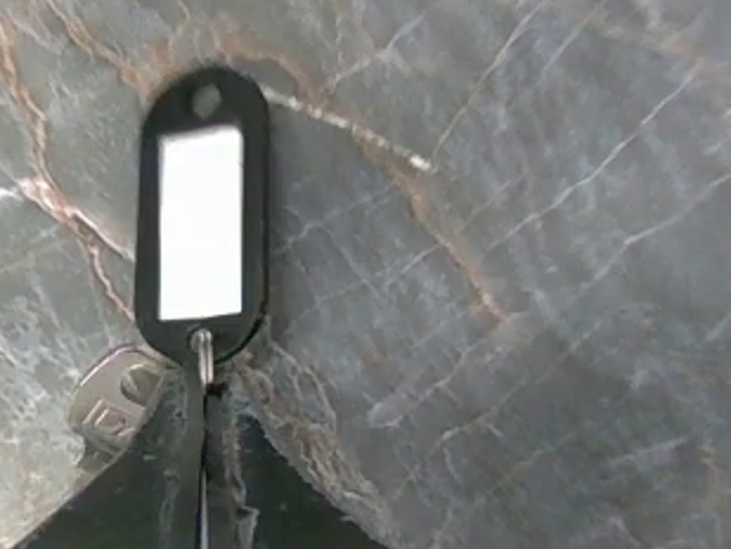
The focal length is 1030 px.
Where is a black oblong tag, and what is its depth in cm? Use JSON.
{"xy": [204, 131], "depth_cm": 16.2}
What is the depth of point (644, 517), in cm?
16.7
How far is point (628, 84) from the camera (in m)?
0.16
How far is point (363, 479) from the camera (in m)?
0.17
